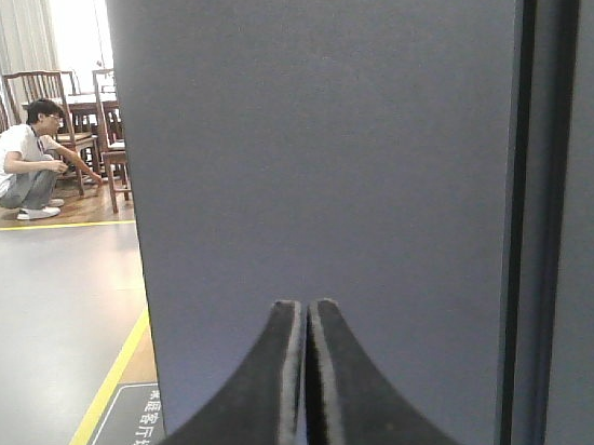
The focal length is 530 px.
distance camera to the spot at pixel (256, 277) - 56 centimeters.
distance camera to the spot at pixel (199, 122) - 51 centimeters.
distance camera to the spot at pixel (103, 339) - 216 centimeters.
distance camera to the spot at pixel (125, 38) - 49 centimeters.
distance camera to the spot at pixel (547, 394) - 61 centimeters.
